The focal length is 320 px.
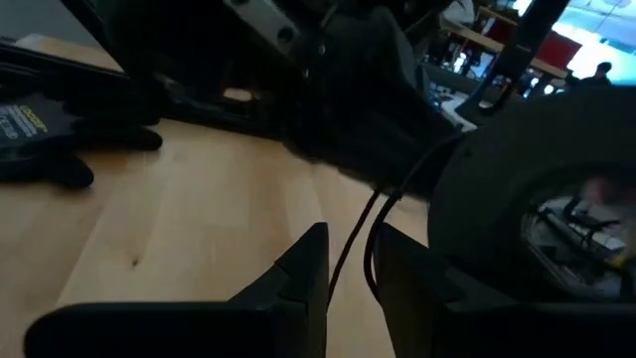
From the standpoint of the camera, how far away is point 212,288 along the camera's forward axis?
257 mm

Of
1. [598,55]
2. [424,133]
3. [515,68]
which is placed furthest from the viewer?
[598,55]

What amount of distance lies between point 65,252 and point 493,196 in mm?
289

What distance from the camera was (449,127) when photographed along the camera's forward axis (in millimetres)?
106

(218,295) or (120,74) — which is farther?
(120,74)

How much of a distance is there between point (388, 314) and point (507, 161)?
51mm

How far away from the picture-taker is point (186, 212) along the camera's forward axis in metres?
0.31

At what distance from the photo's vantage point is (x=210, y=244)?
291 mm

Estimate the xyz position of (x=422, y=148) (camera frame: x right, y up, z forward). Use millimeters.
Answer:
(35, 11, 109)

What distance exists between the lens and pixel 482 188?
7.6cm

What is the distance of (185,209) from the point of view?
31.6cm

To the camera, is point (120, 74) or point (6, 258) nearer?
point (6, 258)

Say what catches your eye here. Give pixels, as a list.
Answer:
- wire (346, 250)

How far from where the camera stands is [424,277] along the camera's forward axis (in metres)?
0.07

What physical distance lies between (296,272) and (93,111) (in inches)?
14.43

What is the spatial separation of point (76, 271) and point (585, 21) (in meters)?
4.48

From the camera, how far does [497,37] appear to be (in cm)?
216.1

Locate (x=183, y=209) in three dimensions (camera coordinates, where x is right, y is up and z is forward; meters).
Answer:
(-0.133, -0.028, 0.315)
